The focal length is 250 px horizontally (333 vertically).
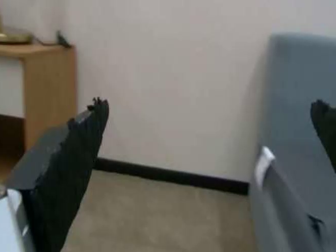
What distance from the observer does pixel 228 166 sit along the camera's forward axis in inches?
44.48

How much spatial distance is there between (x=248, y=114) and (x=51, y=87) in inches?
31.51

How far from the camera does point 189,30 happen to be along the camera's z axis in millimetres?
1040

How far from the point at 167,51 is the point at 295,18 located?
543mm

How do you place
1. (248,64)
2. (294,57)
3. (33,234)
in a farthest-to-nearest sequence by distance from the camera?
(248,64) → (294,57) → (33,234)

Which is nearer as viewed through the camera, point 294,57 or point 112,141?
point 294,57

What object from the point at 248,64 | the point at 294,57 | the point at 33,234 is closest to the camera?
the point at 33,234

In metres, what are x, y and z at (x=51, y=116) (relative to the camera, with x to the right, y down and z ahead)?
(-0.441, -0.029, 0.994)

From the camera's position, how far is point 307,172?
63.6 cm

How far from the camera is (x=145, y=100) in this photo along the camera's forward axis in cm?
112.9

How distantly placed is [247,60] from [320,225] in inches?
26.76

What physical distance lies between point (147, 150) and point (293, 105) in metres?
0.642

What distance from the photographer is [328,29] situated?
942 millimetres

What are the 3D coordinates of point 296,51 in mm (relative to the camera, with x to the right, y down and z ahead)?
(470, -205, 860)

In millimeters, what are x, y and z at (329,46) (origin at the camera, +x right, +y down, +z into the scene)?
(579, -214, 829)

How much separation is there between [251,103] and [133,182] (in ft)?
1.942

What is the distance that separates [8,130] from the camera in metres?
1.219

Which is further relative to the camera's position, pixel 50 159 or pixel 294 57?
pixel 294 57

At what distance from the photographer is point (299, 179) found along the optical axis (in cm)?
59.6

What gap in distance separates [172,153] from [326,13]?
786 mm

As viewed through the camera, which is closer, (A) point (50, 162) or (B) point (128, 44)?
(A) point (50, 162)

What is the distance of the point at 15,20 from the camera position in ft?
3.796

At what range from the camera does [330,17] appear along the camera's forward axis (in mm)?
932
